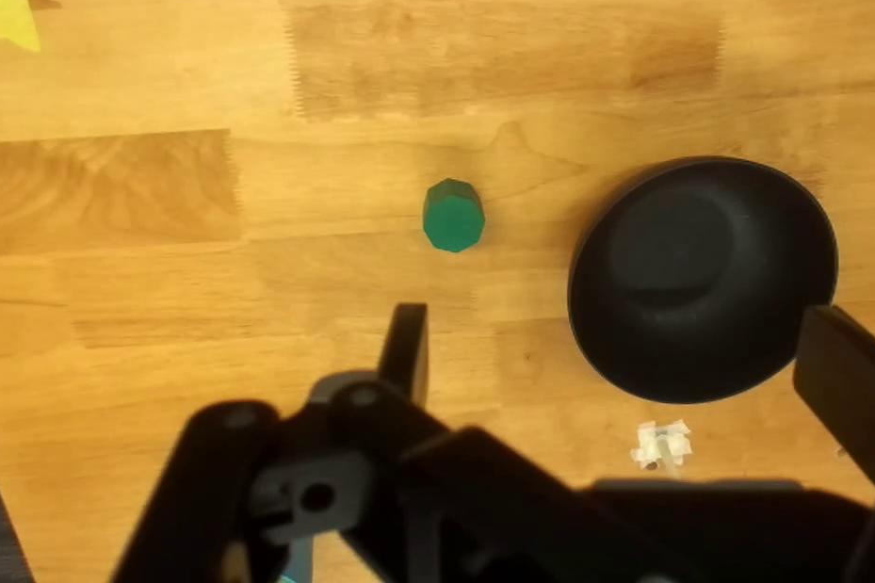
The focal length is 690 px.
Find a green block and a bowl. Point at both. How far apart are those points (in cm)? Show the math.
Green block: at (453, 218), depth ≈ 43.2 cm
Bowl: at (704, 291), depth ≈ 50.2 cm
Offset in the image plane ≈ 18.7 cm
Depth offset = 50.2 - 43.2 = 7.0 cm
Straight-line distance = √(offset in the image plane² + depth offset²) = √(18.7² + 7.0²) = 20.0 cm
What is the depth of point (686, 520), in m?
0.089
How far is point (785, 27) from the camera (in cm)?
43.7
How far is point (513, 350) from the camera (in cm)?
52.0
